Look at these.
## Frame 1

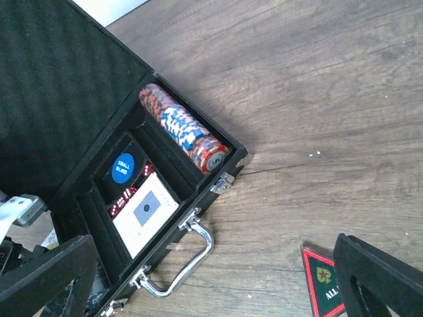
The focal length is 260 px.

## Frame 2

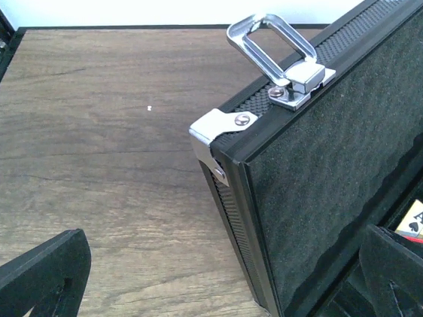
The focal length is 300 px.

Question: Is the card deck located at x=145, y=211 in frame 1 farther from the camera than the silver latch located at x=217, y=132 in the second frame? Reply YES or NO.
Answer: YES

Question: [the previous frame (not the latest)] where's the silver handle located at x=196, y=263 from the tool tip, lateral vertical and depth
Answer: 19 millimeters to the left, 156 millimeters down, 139 millimeters forward

